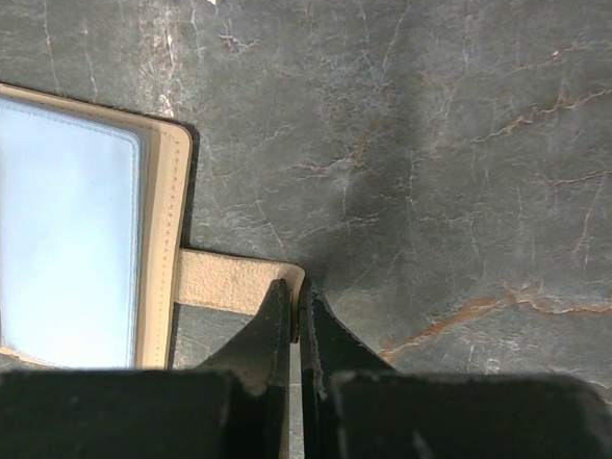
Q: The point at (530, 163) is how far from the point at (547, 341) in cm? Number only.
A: 6.5
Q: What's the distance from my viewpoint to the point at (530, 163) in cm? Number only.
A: 13.1
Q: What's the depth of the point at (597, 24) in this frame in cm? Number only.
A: 11.6
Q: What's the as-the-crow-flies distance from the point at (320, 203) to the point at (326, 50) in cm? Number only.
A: 4.4
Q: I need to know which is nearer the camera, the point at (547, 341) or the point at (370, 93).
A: point at (370, 93)
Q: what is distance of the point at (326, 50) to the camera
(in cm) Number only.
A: 12.3
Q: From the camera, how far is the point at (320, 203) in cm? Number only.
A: 14.1
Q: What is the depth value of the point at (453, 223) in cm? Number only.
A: 14.0
